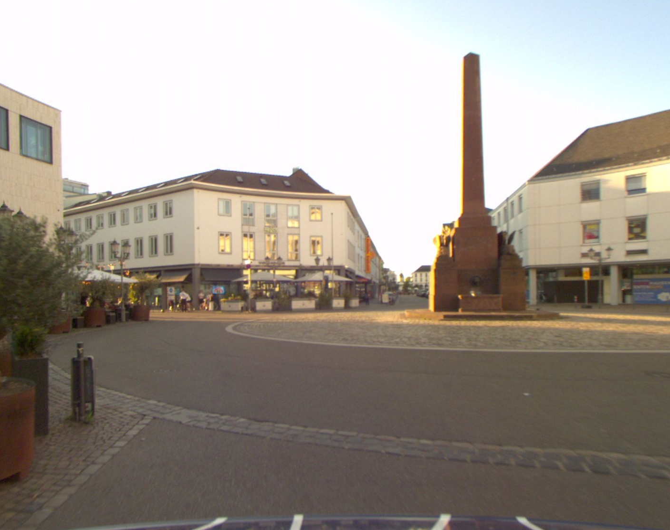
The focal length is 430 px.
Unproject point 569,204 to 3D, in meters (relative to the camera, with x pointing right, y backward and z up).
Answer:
(20.50, -41.23, 5.20)

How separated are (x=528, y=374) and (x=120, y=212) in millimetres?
44772

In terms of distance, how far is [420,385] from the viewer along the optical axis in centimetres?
725

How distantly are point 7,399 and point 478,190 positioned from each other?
18.9 metres

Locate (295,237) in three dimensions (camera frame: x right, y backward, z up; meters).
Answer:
(-4.25, -43.77, 2.72)

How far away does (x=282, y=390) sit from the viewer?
6770 mm

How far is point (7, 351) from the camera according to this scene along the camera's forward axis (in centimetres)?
321

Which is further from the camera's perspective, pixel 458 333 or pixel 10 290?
pixel 458 333

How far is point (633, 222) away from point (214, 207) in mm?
35848

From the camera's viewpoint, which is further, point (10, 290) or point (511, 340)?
point (511, 340)

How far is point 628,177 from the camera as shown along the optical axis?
3903 cm

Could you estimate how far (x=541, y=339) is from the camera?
12.2 meters

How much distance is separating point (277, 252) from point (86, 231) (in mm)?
22693

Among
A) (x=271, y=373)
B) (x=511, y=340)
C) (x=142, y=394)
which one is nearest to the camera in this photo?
(x=142, y=394)

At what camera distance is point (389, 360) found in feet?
31.0

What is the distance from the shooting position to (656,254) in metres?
37.4

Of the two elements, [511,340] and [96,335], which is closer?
[511,340]

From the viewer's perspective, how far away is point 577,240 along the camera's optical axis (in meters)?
40.8

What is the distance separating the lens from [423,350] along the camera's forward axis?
10876mm

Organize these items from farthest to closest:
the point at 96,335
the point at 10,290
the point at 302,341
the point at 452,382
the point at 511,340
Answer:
the point at 96,335 → the point at 302,341 → the point at 511,340 → the point at 452,382 → the point at 10,290

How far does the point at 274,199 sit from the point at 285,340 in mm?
31589

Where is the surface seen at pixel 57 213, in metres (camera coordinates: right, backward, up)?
(-18.78, -27.90, 3.43)

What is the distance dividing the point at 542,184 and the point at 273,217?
82.6 ft
